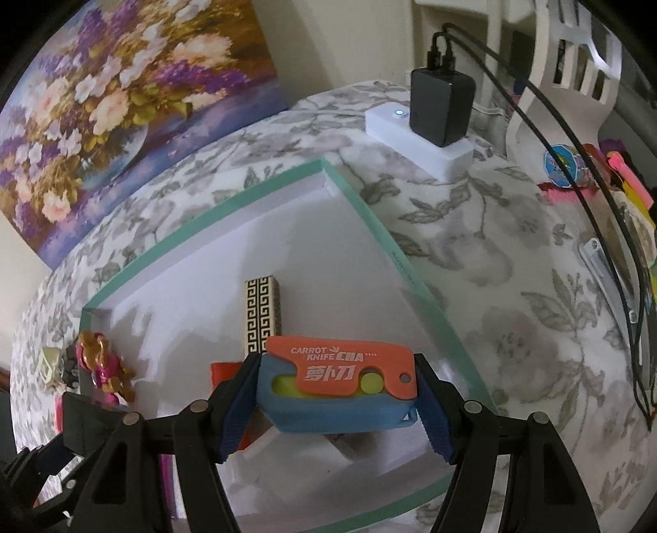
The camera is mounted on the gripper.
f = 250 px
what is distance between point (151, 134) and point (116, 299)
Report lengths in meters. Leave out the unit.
0.245
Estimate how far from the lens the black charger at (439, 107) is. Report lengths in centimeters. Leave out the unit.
14.5
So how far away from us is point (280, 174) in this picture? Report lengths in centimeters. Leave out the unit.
18.4
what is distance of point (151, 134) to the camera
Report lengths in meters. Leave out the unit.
0.244
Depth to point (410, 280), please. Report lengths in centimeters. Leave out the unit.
14.0
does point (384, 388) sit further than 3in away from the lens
Yes
